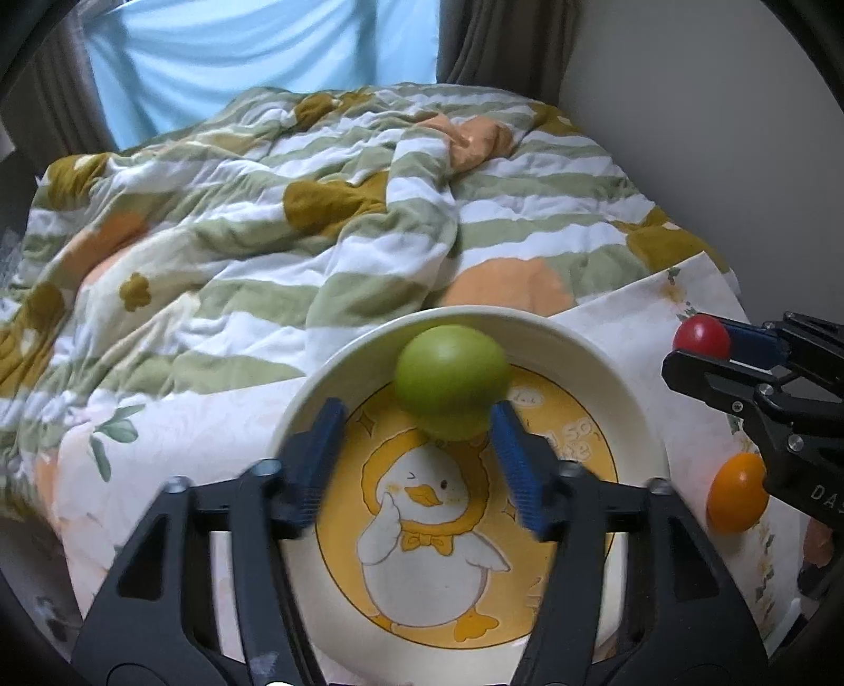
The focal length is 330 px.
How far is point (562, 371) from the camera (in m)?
0.167
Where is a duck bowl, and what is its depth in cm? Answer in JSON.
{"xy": [628, 401], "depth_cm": 14.4}
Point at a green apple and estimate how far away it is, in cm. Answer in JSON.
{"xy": [453, 381], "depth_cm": 12.8}
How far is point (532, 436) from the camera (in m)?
0.091
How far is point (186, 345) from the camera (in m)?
0.372
